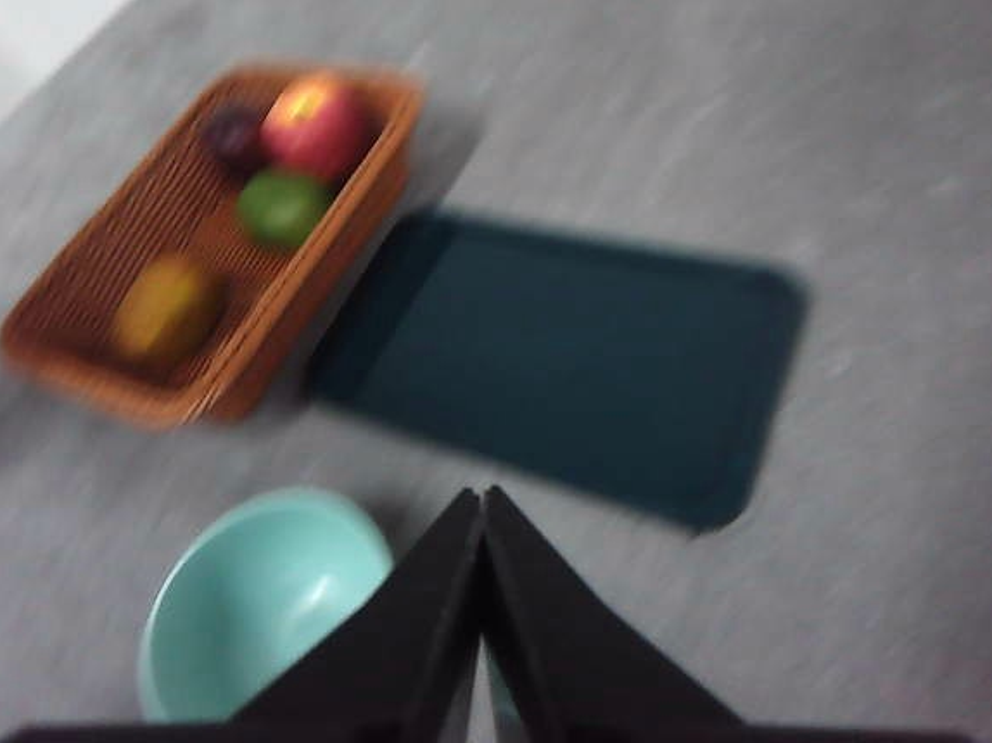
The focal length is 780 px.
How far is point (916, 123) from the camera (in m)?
0.48
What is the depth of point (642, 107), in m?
0.55
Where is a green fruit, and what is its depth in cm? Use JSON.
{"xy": [282, 206], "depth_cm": 50.4}
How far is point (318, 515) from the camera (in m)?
0.38
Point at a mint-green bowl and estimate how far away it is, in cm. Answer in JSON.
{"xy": [294, 560], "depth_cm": 40.0}
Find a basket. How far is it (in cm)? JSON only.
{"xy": [175, 203], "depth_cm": 57.7}
